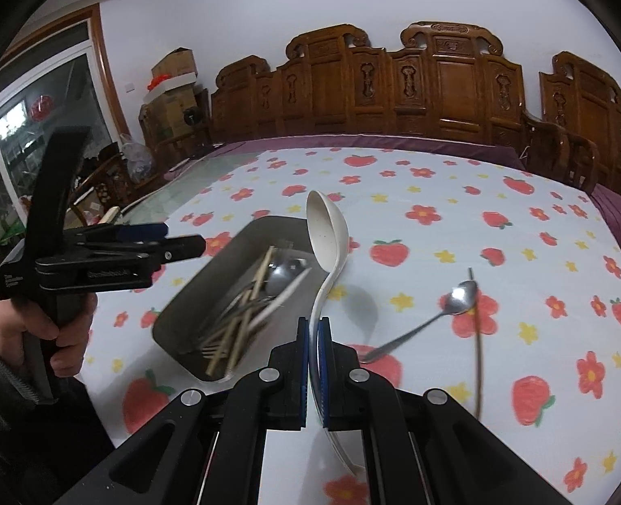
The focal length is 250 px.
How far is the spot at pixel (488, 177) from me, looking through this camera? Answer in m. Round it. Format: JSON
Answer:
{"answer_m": 0.43}
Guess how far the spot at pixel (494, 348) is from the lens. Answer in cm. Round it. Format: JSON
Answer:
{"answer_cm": 18}
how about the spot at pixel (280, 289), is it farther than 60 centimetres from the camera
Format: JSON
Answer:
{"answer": false}
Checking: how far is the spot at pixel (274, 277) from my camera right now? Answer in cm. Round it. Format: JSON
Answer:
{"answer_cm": 28}
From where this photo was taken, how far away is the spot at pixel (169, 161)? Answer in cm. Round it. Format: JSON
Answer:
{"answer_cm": 159}
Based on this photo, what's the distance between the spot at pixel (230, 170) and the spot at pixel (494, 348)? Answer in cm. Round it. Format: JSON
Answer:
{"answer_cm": 79}
